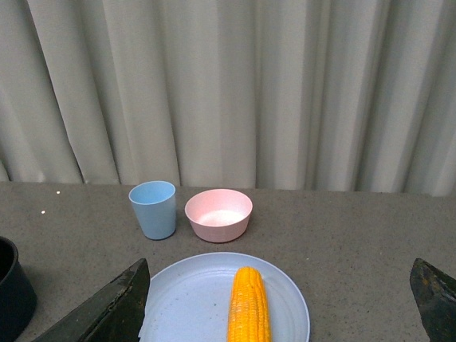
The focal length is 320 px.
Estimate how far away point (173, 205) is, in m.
0.54
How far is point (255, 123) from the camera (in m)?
0.66
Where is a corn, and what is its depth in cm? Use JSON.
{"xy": [249, 324], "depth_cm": 35.1}
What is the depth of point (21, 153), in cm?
71.1
